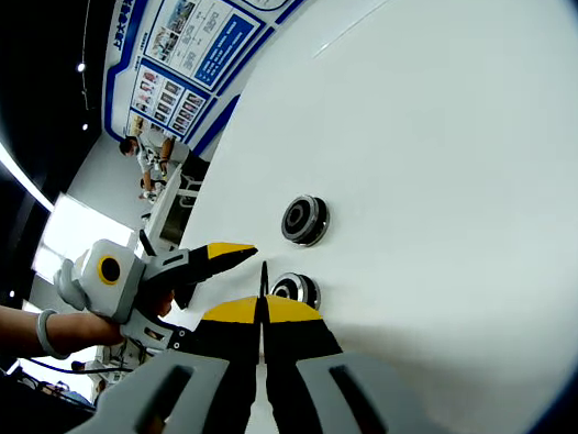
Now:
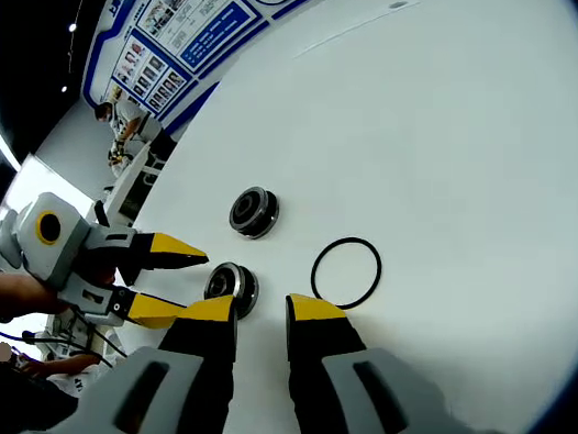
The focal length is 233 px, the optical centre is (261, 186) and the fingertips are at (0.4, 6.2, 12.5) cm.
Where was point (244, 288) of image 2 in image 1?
[308, 295]
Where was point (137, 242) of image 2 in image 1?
[193, 256]
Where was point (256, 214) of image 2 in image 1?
[309, 222]
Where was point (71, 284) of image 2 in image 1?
[134, 320]
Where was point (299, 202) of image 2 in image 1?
[347, 204]
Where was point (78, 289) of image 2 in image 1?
[140, 326]
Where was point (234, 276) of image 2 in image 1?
[296, 285]
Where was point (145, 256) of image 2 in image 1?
[204, 265]
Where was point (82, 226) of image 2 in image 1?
[139, 264]
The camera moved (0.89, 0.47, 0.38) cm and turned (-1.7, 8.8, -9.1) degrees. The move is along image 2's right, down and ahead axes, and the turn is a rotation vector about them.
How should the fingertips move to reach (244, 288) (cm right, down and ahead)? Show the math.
Match in image 1: (308, 295)
Lens distortion: too large to triangulate
Depth ≈ 14.8 cm
Right of the camera ≈ -1.1 cm
Down from the camera ≈ 6.9 cm
From the fingertips = (right, down, depth) - fingertips = (-1.1, 6.9, 14.8) - (0.4, 6.2, 12.5) = (-1.5, 0.7, 2.3) cm
Is that point where the fingertips would close? no
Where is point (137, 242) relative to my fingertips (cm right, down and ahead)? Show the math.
Match in image 1: (193, 256)
Lens distortion: too large to triangulate
Depth ≈ 17.3 cm
Right of the camera ≈ -10.4 cm
Down from the camera ≈ 4.7 cm
From the fingertips = (right, down, depth) - fingertips = (-10.4, 4.7, 17.3) - (0.4, 6.2, 12.5) = (-10.8, -1.5, 4.8) cm
Is that point where the fingertips would close? no
